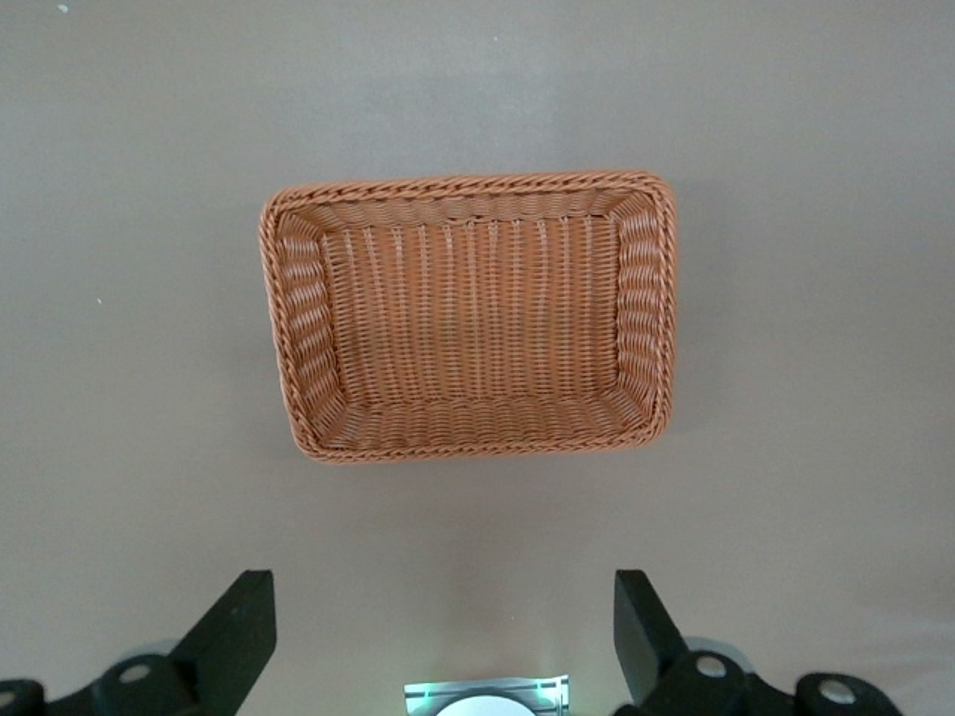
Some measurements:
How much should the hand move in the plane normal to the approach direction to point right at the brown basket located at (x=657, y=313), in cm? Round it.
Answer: Shift 16cm right and 8cm up.
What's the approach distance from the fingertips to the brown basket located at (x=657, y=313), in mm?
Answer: 346mm in the pointing direction.
